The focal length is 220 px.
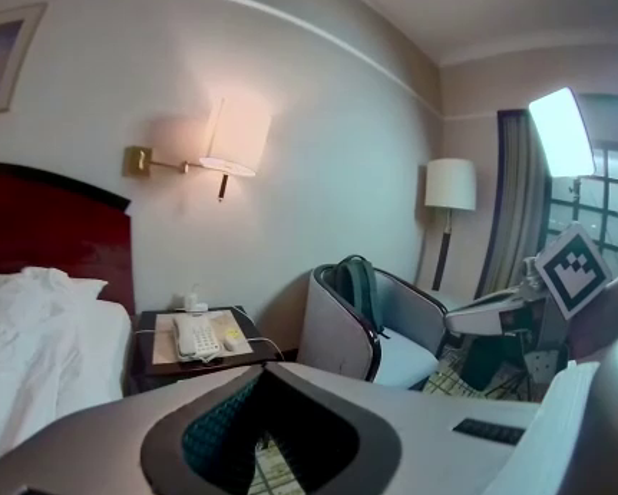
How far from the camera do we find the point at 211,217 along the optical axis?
934mm

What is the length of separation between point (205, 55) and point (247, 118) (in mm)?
474

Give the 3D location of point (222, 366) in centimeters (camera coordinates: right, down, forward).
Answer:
(-27.4, 40.2, 62.7)

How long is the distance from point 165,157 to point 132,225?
335 millimetres

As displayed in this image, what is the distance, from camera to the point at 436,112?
75.42 inches

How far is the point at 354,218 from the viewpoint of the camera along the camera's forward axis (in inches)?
58.08

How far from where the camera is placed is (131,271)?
2.444ft

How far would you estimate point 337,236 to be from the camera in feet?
4.641

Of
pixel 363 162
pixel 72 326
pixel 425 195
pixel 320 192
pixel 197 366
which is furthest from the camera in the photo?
pixel 425 195

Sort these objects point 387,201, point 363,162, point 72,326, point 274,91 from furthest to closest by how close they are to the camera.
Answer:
point 387,201 → point 363,162 → point 274,91 → point 72,326

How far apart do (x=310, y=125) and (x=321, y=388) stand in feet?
4.253

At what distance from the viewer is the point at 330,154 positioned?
125.9 centimetres

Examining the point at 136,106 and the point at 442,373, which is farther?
the point at 442,373

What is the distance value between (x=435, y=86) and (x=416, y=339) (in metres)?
2.339

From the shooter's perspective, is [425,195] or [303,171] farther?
[425,195]

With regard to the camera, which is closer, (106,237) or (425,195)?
(106,237)

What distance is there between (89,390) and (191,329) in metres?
0.422

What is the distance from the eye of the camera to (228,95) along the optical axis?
2.810ft

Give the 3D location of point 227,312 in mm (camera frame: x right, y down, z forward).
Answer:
(-396, 322, 990)

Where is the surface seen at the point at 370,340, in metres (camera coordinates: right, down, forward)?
(0.243, 0.350, 0.796)

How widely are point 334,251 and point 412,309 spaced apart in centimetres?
60.3

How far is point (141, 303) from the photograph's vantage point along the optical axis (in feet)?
2.644

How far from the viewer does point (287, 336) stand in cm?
136.2
